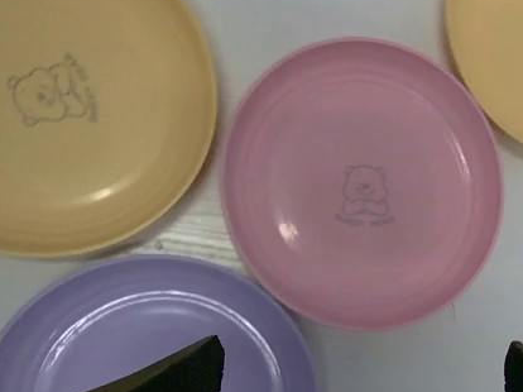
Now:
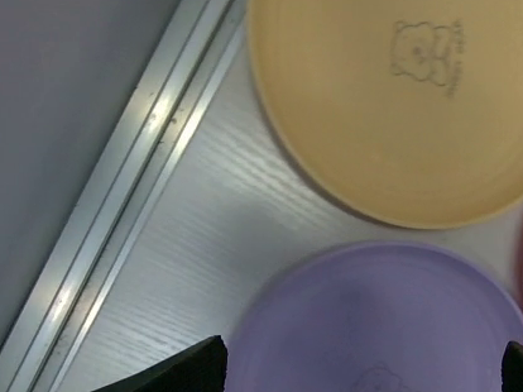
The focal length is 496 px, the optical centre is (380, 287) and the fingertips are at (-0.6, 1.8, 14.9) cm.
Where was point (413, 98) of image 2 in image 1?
[60, 137]
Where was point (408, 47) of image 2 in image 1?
[31, 96]
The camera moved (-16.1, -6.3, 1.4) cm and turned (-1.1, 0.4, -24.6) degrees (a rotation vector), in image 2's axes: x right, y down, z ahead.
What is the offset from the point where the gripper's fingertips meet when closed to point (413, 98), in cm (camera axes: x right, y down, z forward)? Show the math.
Match in image 1: (60, 137)
Lens distortion: small
Without the rotation = (60, 137) rotated by (1.1, -0.4, 24.6) degrees = (147, 4)
Parallax in x = 147 - 413 = -266 px
Pixels from centre = 147 - 380 = -233 px
Depth = (focal length * move right - pixels from centre * move ahead) / parallax = (496 * (-16.1) - (-233) * 1.4) / (-266) = (-7985.6 - (-326.2)) / (-266) = -7659.4 / (-266) = 28.8 cm
Right of the camera = (x - centre x) * depth / focal length = (413 - 380) * 28.8 / 496 = 1.9 cm
Down from the camera = (y - centre y) * depth / focal length = (98 - 287) * 28.8 / 496 = -11.0 cm
From the fingertips = (right, down, depth) - fingertips = (1.9, -11.0, 28.8) - (-0.6, 1.8, 14.9) = (2.5, -12.8, 13.9) cm
Would closing now pinch that exact spot? no
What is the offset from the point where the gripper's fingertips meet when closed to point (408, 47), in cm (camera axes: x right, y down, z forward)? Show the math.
Match in image 1: (31, 96)
Lens distortion: small
Without the rotation = (31, 96) rotated by (1.1, -0.4, 24.6) degrees = (137, -47)
Parallax in x = 137 - 408 = -271 px
Pixels from centre = 137 - 380 = -243 px
Depth = (focal length * move right - pixels from centre * move ahead) / parallax = (496 * (-16.1) - (-243) * 1.4) / (-271) = (-7985.6 - (-340.2)) / (-271) = -7645.4 / (-271) = 28.2 cm
Right of the camera ~ 1.6 cm
Down from the camera ~ -13.8 cm
From the fingertips = (right, down, depth) - fingertips = (1.6, -13.8, 28.2) - (-0.6, 1.8, 14.9) = (2.2, -15.6, 13.3) cm
Would closing now pinch that exact spot? no
